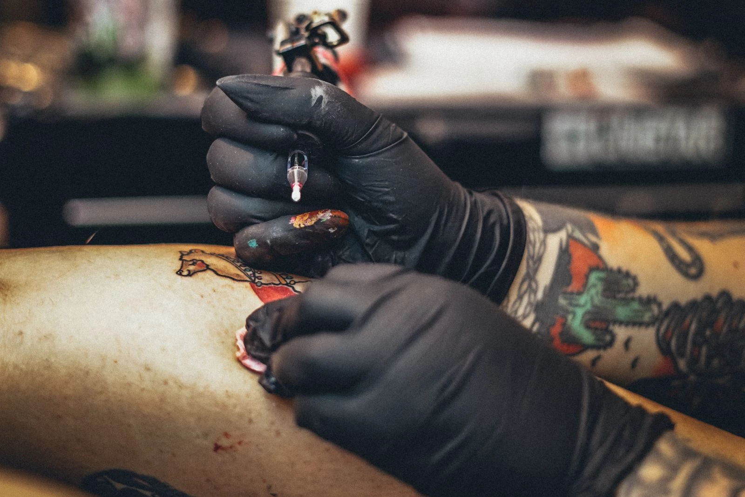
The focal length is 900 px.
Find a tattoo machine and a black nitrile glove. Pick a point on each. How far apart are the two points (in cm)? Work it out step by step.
Tattoo machine: at (310, 62), depth ≈ 49.7 cm
Black nitrile glove: at (352, 186), depth ≈ 46.2 cm
Gap across the image ≈ 7.5 cm
Depth gap = 49.7 − 46.2 = 3.5 cm
Total distance = √(gap across the image² + depth gap²) = √(7.5² + 3.5²) = 8.3 cm
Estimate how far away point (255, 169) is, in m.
0.442
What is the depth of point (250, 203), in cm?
45.2
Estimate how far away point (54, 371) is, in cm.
42.1
